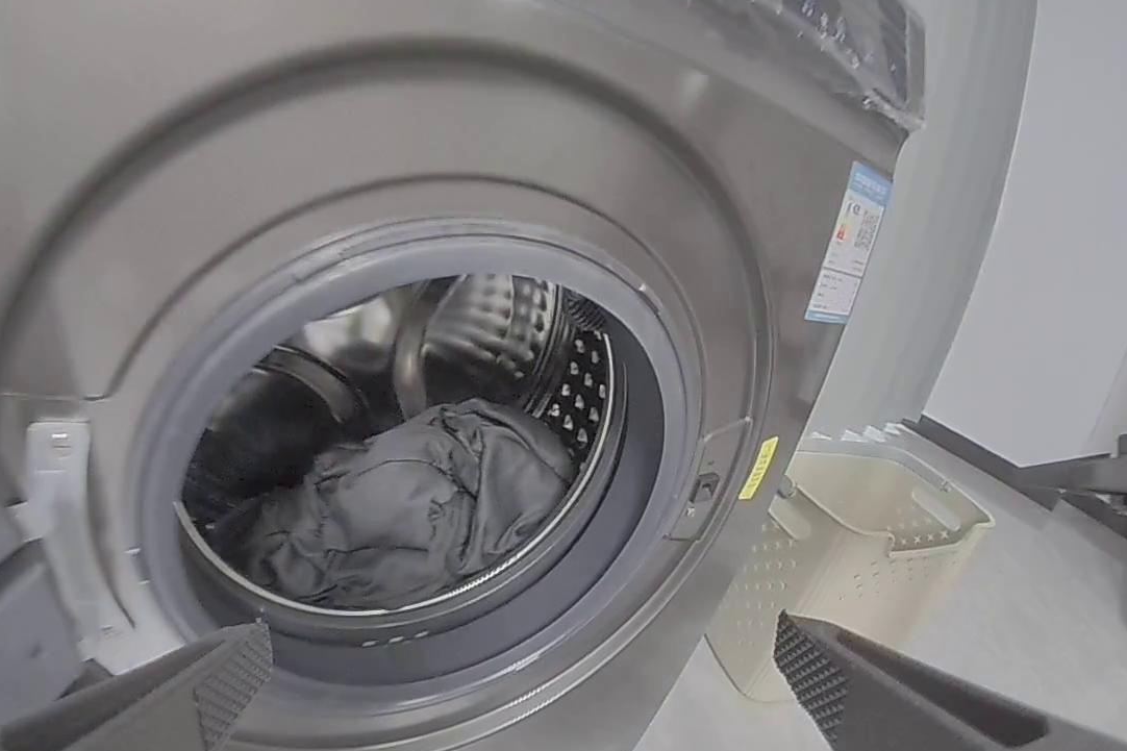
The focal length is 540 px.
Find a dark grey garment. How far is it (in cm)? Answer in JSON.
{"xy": [411, 510], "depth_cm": 41.7}
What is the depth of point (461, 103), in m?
0.20
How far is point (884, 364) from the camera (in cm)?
168.9
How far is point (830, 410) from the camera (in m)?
1.62
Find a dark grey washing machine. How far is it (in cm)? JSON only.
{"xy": [294, 55], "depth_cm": 16.3}
